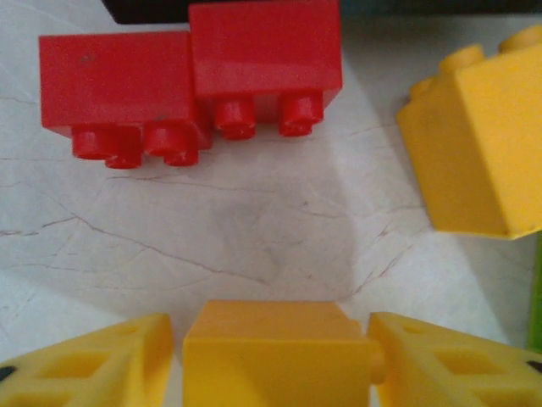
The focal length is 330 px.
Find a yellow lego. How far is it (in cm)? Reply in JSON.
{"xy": [275, 352], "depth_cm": 6.3}
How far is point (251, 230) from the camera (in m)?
0.10
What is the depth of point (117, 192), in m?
0.10
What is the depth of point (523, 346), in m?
0.10
